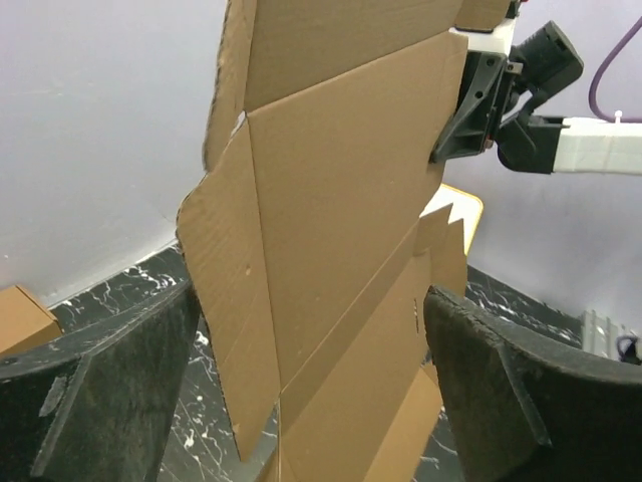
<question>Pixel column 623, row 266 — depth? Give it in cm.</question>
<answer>75.4</answer>
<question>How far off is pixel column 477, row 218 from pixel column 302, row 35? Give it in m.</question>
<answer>0.719</answer>
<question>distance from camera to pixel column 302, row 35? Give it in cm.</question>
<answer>15.7</answer>
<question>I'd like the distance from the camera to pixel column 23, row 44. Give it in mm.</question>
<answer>416</answer>
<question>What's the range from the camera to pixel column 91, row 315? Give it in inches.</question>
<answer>22.2</answer>
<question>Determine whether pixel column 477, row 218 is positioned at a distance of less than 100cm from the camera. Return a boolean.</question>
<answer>True</answer>
